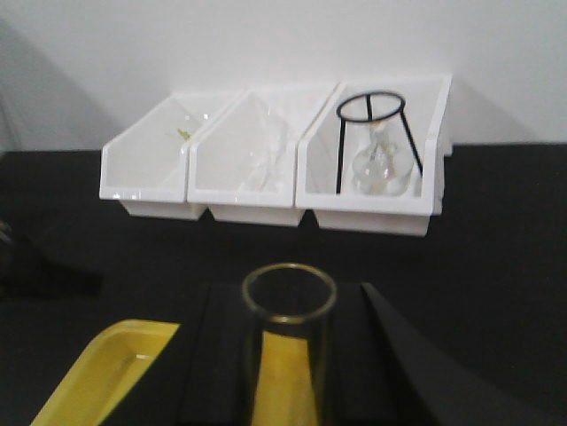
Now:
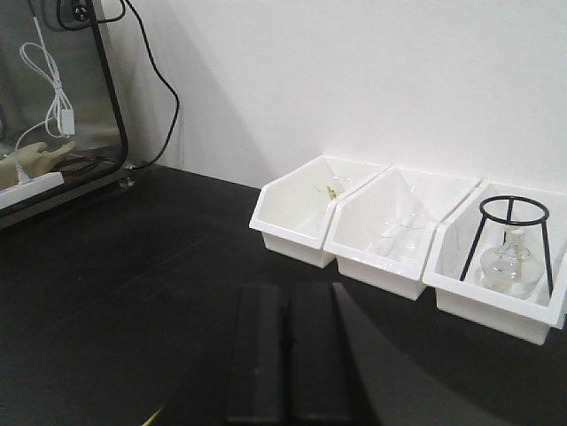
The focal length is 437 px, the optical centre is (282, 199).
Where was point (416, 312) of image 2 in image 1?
[302, 239]
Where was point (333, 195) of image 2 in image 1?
[187, 138]
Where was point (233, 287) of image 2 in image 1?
[96, 273]
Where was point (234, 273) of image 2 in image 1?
[96, 256]
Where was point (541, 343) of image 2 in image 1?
[425, 233]
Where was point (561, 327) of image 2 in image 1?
[439, 212]
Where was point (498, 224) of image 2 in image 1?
[359, 126]
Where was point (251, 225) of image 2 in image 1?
[101, 195]
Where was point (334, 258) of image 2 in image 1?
[206, 207]
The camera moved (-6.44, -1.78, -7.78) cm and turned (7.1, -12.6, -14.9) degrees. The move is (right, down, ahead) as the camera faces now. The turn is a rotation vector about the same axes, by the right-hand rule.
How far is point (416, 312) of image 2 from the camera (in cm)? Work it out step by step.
Same point in image 1: (302, 239)
Lens distortion: small
Without the rotation = (302, 239) rotated by (-7.1, 12.6, 14.9) degrees = (382, 313)
Shift in x = 382 - 416 = -34 px
Pixels from centre = 382 - 282 = 100 px
Depth = (focal length × move right - pixels from centre × move ahead) / shift = (437 × (-6.44) - 100 × (-7.78)) / (-34) = (-2814.28 - (-778)) / (-34) = -2036.28 / (-34) = 59.9 cm
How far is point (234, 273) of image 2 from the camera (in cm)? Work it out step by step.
Same point in image 1: (96, 256)
Lens distortion: small
Without the rotation = (96, 256) rotated by (-7.1, 12.6, 14.9) degrees = (184, 270)
Shift in x = 184 - 234 = -50 px
Pixels from centre = 184 - 282 = -98 px
Depth = (focal length × move right - pixels from centre × move ahead) / shift = (437 × (-6.44) - (-98) × (-7.78)) / (-50) = (-2814.28 - 762.44) / (-50) = -3576.72 / (-50) = 71.5 cm
